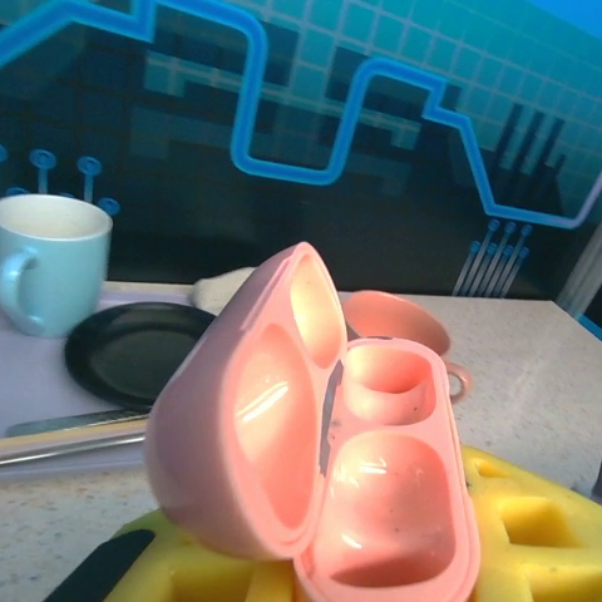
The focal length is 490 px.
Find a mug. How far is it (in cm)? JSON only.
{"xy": [74, 260], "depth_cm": 38.7}
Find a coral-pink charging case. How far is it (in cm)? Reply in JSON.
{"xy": [302, 444], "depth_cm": 6.4}
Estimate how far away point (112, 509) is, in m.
0.315
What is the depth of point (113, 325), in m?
0.435
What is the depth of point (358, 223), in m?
0.638
